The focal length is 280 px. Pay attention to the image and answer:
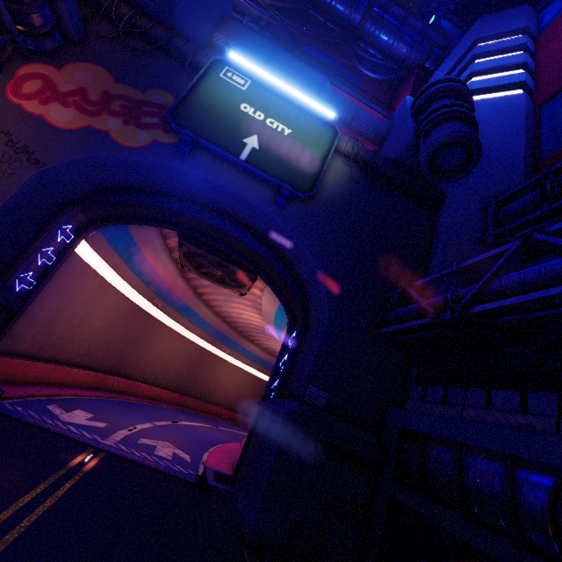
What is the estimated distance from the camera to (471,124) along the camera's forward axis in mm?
13945

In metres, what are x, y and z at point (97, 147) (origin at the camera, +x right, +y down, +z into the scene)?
(-7.86, -5.72, 12.00)

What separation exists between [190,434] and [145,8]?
27072 mm

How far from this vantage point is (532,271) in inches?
290

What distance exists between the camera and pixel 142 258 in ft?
71.2

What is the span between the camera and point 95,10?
44.2ft

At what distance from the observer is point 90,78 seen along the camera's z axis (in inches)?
508

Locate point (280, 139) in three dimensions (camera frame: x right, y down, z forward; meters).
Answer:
(-0.02, -7.22, 14.30)

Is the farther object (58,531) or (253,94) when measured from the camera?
(253,94)

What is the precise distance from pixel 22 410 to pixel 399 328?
16.8 meters

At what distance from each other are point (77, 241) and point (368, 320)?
15686 millimetres

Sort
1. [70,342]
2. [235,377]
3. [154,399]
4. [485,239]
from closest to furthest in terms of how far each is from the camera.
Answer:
[485,239], [70,342], [154,399], [235,377]

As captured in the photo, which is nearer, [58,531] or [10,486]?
[58,531]

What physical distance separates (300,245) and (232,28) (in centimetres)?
1652

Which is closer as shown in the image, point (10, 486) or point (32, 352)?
point (10, 486)

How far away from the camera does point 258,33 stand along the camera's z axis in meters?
20.1

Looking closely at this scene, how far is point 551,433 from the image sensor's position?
6555 millimetres

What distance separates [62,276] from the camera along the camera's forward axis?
16.5m

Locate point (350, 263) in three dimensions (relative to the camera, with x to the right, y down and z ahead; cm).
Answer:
(348, -85, 1401)

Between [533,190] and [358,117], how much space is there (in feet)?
37.6

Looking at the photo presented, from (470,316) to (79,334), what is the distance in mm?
23693

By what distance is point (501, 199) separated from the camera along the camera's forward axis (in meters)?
14.3

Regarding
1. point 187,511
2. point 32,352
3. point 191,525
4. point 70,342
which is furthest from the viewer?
point 70,342
